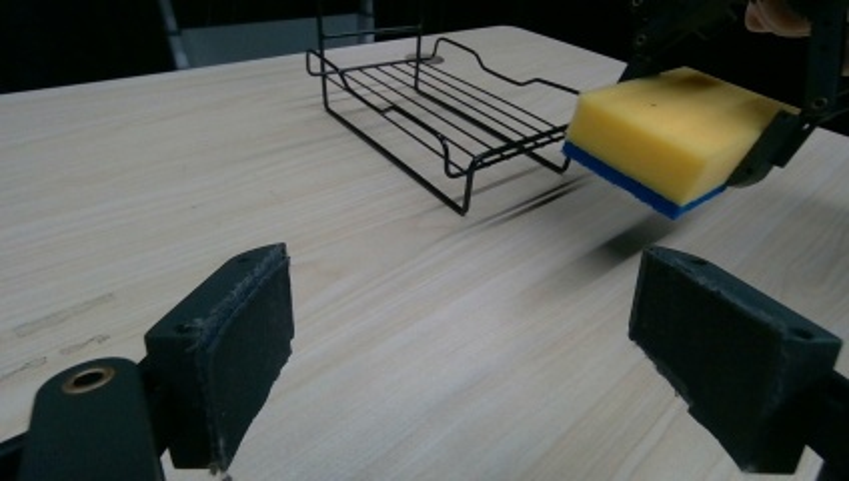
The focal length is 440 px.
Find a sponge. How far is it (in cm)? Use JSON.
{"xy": [663, 131], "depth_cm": 19.1}
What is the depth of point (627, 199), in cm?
32.7
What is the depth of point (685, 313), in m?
0.083
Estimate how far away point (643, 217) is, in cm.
31.0
